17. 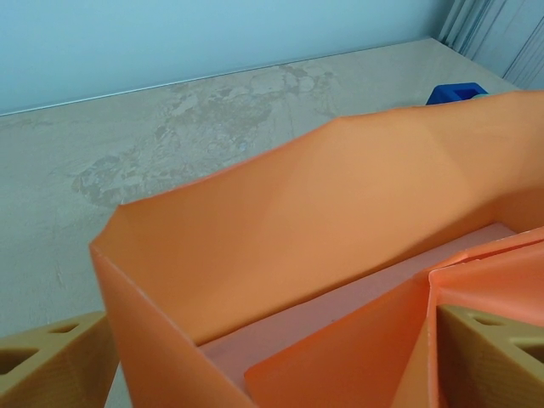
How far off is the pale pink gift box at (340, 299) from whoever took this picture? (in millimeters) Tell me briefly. Roughly 126 mm from the viewpoint.
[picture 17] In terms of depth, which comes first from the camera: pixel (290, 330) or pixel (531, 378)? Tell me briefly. Pixel (531, 378) is closer to the camera.
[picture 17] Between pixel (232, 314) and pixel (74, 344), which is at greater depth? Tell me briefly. Pixel (232, 314) is more distant.
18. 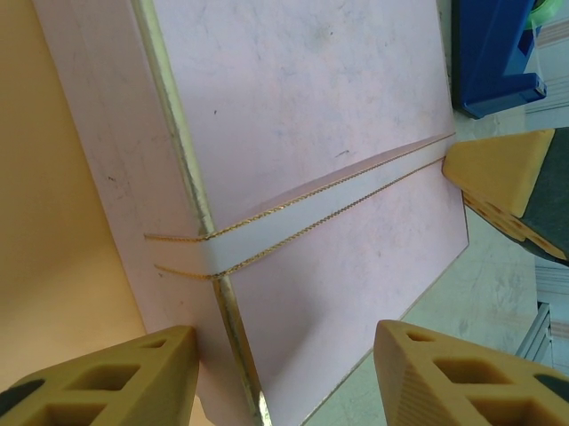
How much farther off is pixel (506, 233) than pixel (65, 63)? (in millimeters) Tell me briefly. Close to 62 mm.
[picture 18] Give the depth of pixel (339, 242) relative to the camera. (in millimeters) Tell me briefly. I'd say 103 mm.
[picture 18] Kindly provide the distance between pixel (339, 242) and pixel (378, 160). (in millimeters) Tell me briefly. About 37 mm apart.
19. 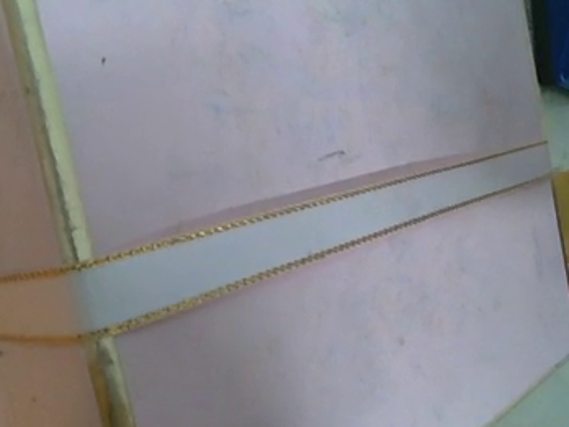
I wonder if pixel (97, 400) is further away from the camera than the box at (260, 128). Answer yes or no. no
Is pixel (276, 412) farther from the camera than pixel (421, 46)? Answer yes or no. no
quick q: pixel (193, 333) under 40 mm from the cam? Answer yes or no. no
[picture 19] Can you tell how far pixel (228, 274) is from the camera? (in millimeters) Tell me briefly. Approximately 93 mm.
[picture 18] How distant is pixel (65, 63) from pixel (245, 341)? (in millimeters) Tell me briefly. Estimated: 97 mm.
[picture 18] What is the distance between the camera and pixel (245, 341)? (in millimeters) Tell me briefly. 80 mm from the camera.
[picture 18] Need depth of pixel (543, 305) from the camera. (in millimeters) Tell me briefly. The depth is 635 mm.
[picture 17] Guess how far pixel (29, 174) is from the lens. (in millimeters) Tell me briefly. Around 325 mm.
